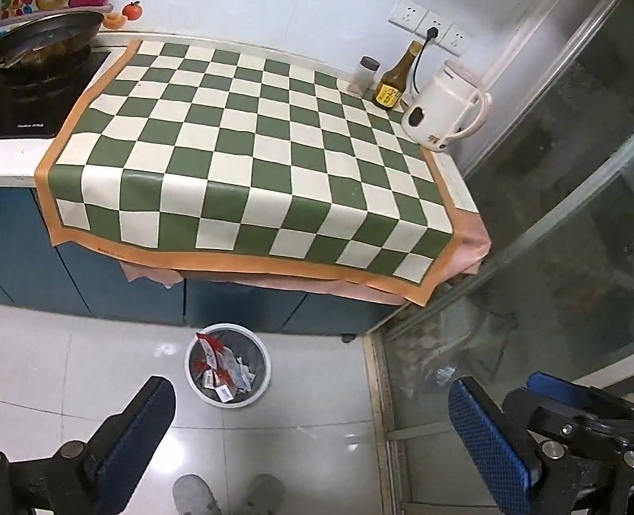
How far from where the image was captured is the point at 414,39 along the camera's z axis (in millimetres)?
806

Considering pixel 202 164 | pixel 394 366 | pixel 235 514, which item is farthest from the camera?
pixel 394 366

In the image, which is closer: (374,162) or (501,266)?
(374,162)

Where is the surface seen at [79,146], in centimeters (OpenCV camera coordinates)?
(-41.8, -20.7, 45.9)

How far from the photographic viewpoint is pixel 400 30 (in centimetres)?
78.2

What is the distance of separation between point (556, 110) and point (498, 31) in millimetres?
325

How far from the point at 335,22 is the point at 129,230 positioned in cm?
75.8

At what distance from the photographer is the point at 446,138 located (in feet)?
2.71

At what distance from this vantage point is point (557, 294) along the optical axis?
66.2 centimetres

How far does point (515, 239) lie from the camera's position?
81.0 cm

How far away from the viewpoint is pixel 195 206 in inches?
21.12

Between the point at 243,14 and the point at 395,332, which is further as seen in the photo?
the point at 395,332

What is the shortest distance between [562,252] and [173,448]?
1272 mm

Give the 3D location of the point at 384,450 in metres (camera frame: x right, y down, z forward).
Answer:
(0.271, 0.755, 1.133)

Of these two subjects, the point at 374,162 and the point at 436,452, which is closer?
the point at 374,162

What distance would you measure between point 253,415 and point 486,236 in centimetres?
93.1

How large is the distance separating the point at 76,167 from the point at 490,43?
1133mm

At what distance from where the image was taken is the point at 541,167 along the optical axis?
0.73 m

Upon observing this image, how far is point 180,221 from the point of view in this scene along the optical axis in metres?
0.55

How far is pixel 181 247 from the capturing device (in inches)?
23.34

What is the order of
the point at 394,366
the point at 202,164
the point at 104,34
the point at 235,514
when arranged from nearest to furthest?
the point at 202,164, the point at 104,34, the point at 235,514, the point at 394,366

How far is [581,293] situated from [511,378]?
0.30m

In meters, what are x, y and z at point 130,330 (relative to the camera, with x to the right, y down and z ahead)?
(-0.663, 0.251, 1.033)
